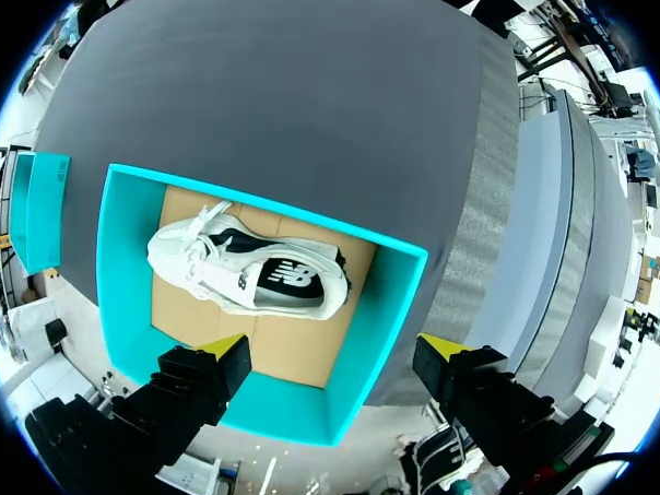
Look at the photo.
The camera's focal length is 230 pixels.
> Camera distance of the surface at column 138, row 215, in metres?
0.248 m
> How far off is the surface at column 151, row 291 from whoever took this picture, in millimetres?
322 mm
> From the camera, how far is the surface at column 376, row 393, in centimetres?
38.4 cm
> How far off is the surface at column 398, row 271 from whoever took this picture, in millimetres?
243 mm
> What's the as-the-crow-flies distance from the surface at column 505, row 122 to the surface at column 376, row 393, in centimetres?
62.0 cm
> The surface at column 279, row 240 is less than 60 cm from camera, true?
Yes
